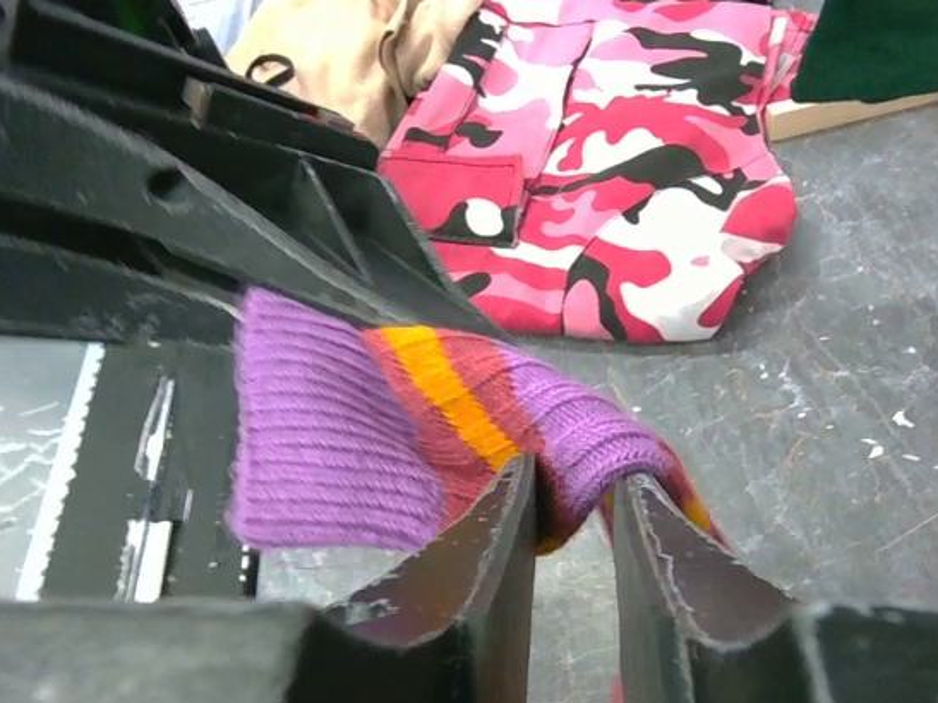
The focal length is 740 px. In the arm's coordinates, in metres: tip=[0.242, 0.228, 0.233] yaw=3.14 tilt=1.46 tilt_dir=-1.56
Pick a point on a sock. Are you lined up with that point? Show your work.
Sock: pixel (391, 414)
Going straight down, the gripper lands at: (575, 469)
Offset right in the picture ≈ -0.038 m
Offset up in the picture ≈ 0.011 m
Picture right, in the arm's axes = (cos(yaw), sin(yaw)) = (cos(3.14), sin(3.14)) = (-1.000, 0.002)
Picture up, in the arm's axes = (-sin(yaw), cos(yaw)) = (-0.002, -1.000)
Move = offset right × picture right + offset up × picture up = -0.038 × (-1.000, 0.002) + 0.011 × (-0.002, -1.000) = (0.038, -0.011) m
New position = tip + move = (0.242, 0.228) + (0.038, -0.011) = (0.280, 0.217) m
Distance to move = √(0.038² + (-0.011)²) = 0.040 m
Lined up (within 0.02 m)? 0.040 ≥ 0.02, so no
